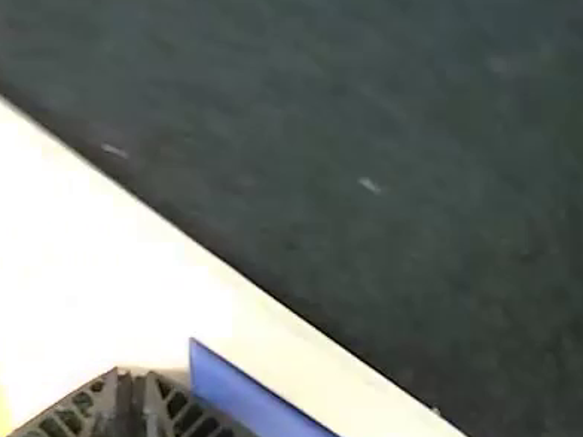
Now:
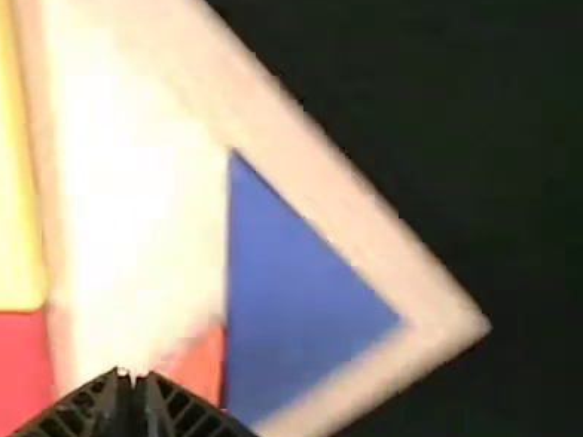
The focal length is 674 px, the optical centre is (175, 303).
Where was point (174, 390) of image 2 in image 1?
on the gripper
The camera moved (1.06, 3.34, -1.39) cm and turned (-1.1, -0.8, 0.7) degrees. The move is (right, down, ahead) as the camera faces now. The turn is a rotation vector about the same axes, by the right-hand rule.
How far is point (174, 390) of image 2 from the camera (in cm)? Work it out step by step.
Same point in image 1: it moves with the camera, so can't triangulate
Depth ~ 12.4 cm
